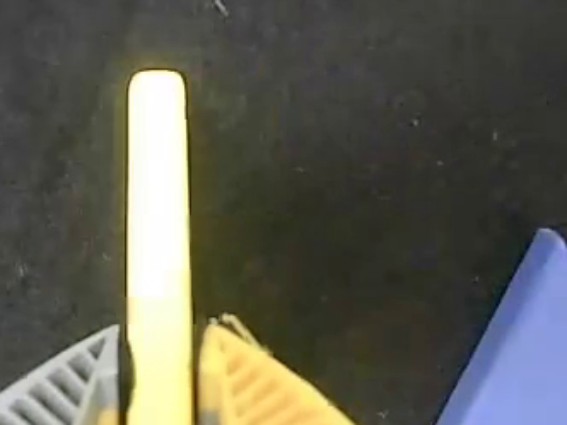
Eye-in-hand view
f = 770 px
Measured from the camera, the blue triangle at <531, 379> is 14 cm away.
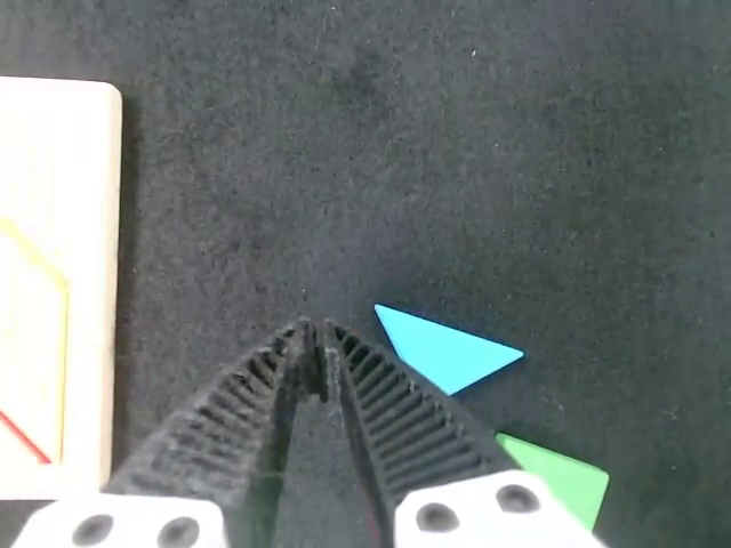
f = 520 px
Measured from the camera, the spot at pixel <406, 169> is 17 cm away.
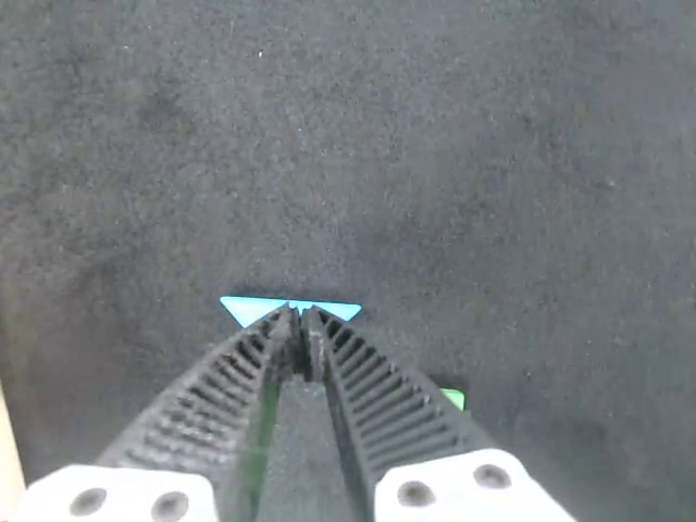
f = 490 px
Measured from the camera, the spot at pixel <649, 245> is 18 cm away.
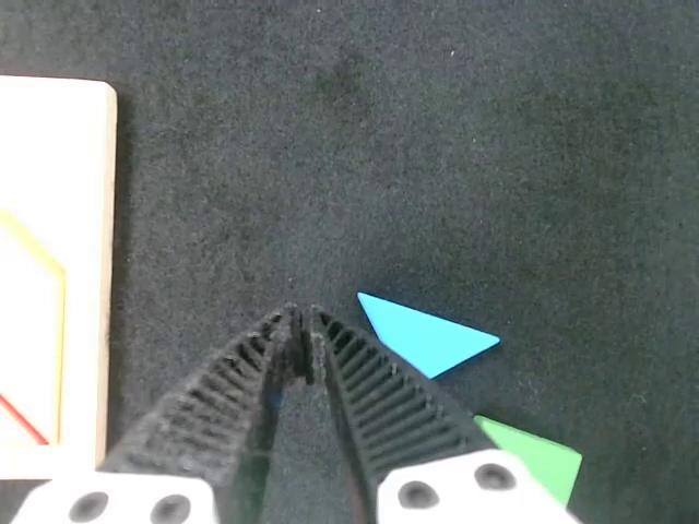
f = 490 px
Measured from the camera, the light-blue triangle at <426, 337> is 16 cm away.
